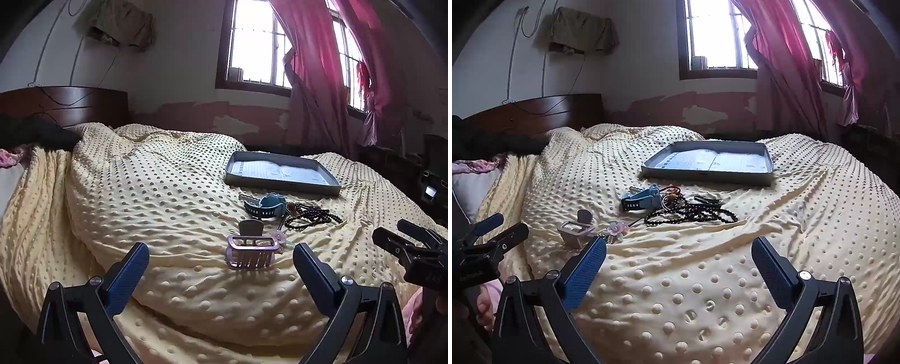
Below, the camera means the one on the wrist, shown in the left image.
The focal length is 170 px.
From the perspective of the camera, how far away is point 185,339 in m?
0.125

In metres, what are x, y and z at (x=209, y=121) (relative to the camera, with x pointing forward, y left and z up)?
(1.378, 0.096, 0.633)

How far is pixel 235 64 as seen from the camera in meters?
1.239

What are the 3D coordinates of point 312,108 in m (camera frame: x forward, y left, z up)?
(1.155, -0.754, 0.719)

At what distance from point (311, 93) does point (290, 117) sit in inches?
12.10

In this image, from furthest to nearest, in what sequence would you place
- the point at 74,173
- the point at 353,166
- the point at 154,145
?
1. the point at 353,166
2. the point at 154,145
3. the point at 74,173

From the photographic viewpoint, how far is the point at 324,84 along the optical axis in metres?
0.988

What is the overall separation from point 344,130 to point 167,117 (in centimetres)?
153.4

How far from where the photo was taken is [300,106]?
1.166 meters

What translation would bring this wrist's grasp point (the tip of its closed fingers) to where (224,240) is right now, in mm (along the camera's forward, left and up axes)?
(107, -4, -28)

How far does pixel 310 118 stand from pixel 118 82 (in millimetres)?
1715

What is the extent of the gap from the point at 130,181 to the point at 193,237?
0.640 feet

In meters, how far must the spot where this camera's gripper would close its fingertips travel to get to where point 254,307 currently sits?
0.085

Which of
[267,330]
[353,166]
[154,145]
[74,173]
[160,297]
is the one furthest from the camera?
[353,166]

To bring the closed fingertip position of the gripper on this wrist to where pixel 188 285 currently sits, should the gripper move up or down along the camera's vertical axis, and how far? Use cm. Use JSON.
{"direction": "down", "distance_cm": 6.1}

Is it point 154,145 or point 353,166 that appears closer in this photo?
point 154,145

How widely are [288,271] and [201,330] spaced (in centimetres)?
11.8

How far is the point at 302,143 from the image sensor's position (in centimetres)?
125.7

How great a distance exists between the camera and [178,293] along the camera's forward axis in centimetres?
15.7

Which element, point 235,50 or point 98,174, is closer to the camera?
point 98,174

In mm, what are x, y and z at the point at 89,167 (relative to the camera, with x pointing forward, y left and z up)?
(401, 394, 82)

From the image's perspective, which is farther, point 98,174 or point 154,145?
point 154,145

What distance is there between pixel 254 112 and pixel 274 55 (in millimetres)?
668

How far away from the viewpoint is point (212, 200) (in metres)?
0.323

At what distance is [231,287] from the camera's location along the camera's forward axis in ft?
0.536

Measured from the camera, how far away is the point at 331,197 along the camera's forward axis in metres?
0.423

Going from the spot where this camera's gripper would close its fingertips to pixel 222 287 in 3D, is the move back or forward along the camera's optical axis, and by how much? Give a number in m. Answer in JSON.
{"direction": "forward", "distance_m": 0.033}
